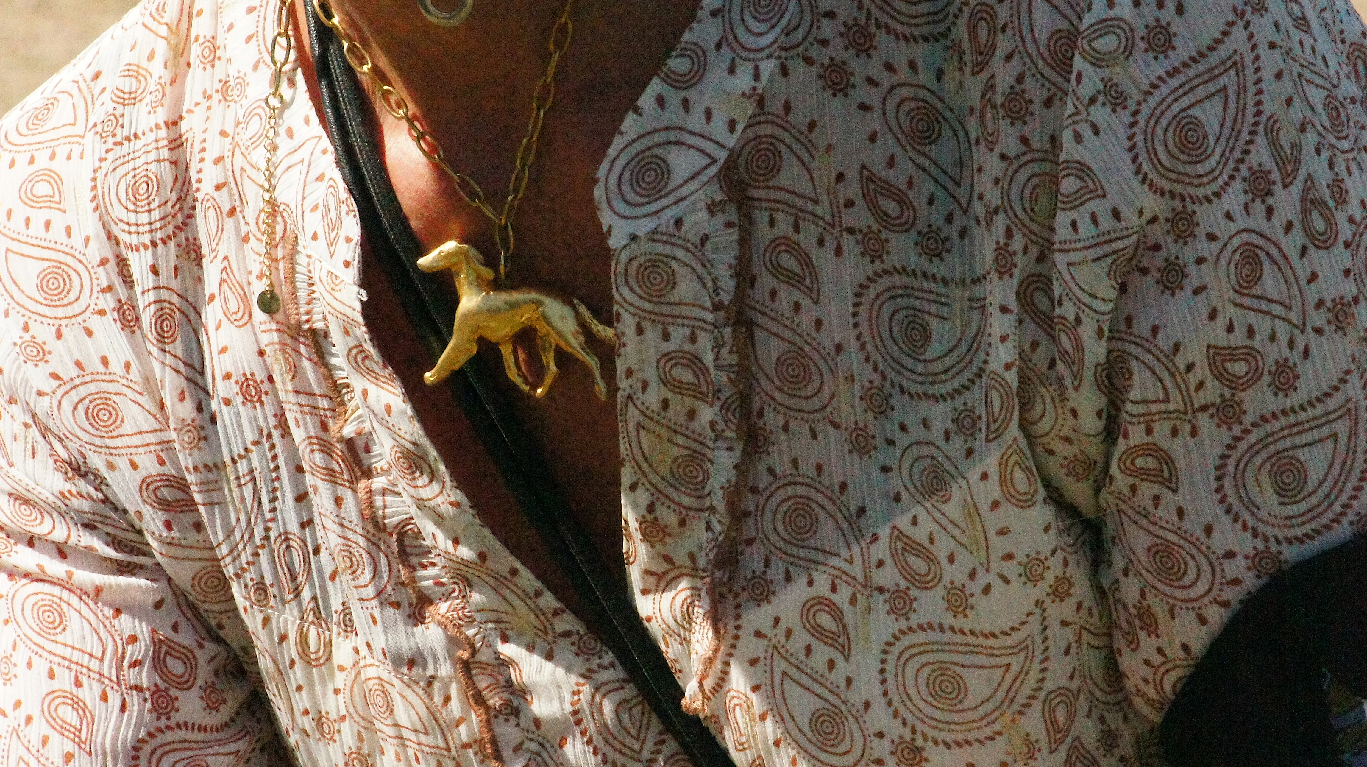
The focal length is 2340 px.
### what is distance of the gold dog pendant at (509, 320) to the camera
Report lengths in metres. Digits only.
0.724

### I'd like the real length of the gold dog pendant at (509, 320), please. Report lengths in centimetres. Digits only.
6.3

